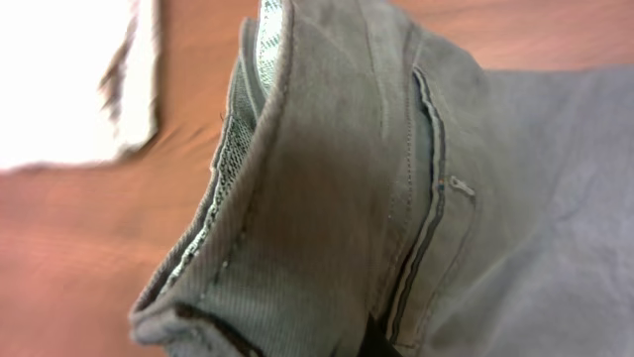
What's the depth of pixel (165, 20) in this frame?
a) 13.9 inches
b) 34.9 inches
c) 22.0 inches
a
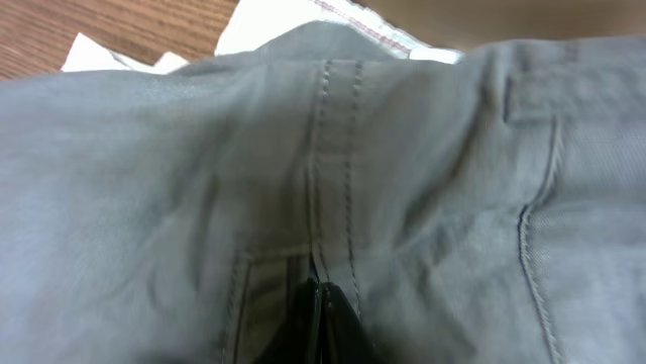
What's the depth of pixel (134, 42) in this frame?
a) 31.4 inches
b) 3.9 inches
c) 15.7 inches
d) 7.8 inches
d
